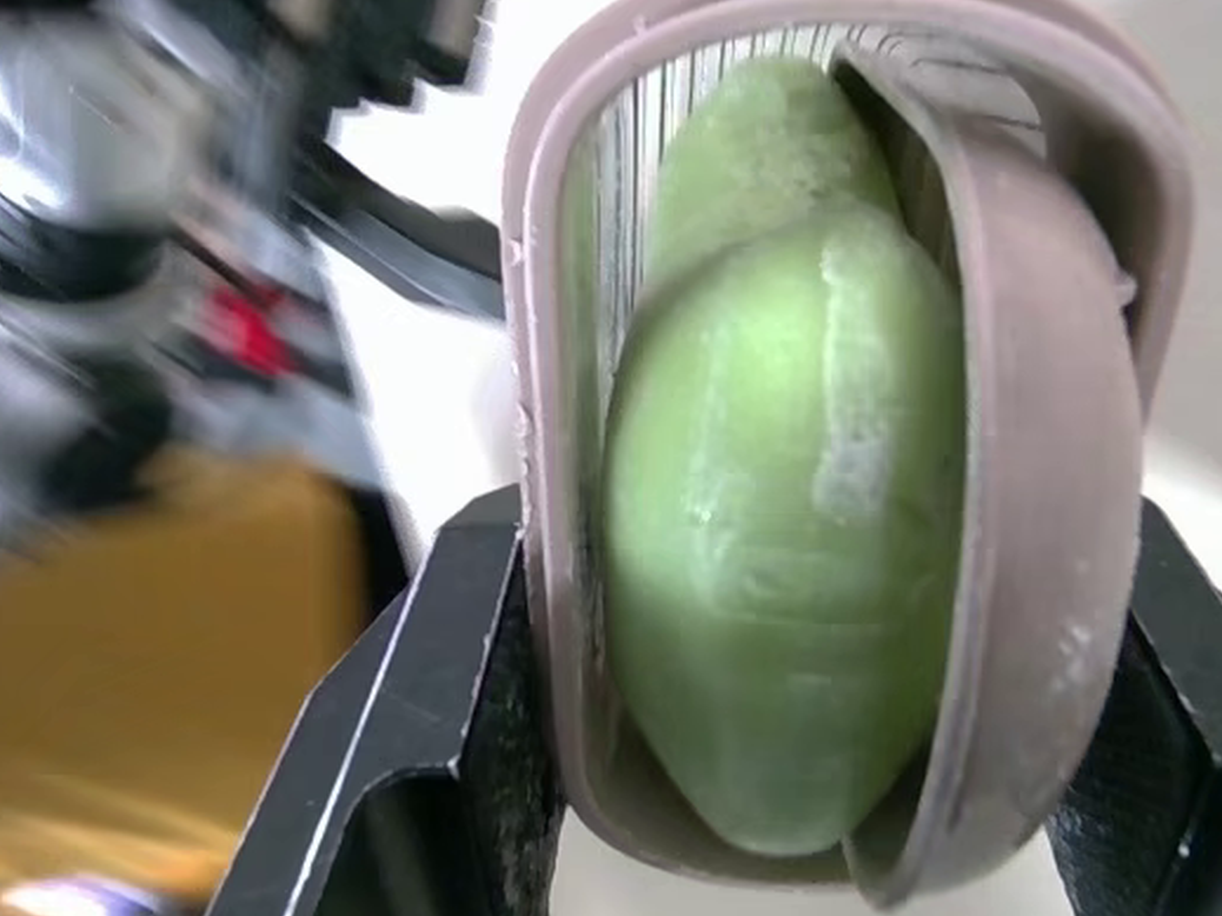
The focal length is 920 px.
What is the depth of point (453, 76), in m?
0.191
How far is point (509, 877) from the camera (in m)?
0.061
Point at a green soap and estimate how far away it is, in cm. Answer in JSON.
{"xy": [787, 507], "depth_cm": 5.7}
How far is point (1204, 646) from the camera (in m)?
0.064
